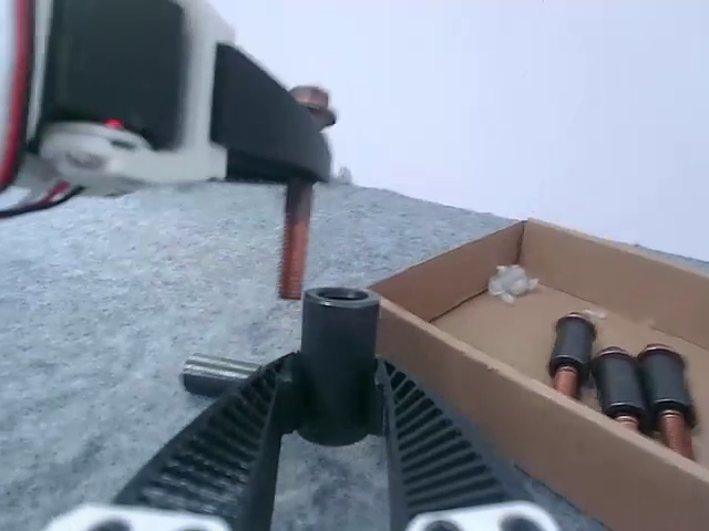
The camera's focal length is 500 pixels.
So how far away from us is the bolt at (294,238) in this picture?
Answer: 16.5 centimeters
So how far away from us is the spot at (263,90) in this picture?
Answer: 12.1 centimeters
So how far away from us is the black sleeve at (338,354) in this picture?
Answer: 11.6 centimeters
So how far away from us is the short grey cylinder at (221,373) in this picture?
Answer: 21.1 centimeters
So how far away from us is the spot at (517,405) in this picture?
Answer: 17.6 centimeters
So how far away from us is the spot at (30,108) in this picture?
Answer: 8.7 centimeters
